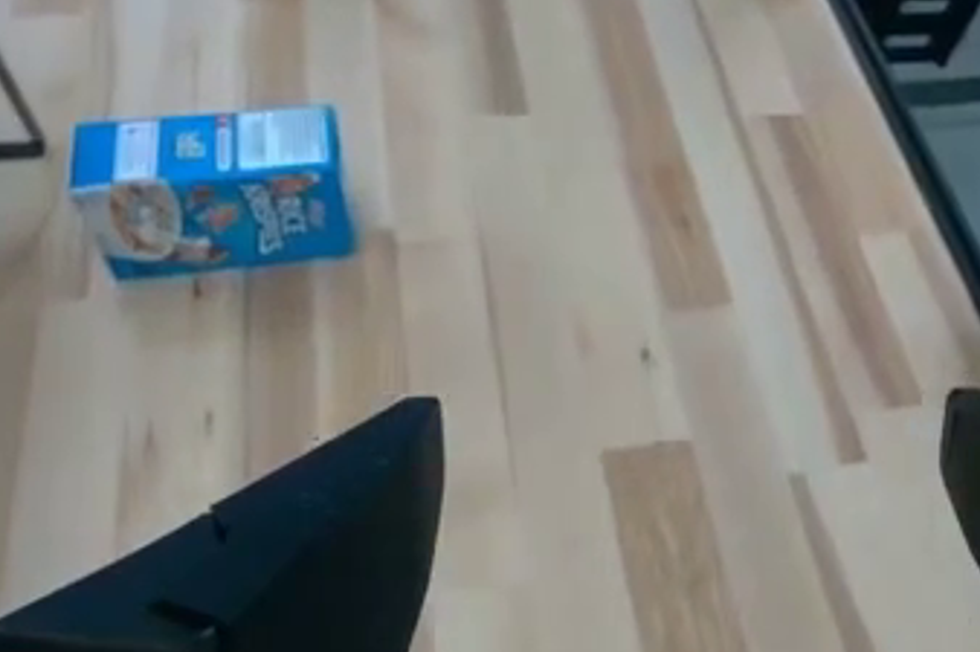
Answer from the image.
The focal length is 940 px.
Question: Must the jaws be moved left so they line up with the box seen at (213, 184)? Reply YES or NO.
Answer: YES

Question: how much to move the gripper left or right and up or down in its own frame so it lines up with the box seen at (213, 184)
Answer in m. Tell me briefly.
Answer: Move 0.196 m left and 0.054 m down.

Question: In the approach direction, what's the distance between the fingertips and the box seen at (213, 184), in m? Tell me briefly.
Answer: Approx. 0.331 m.

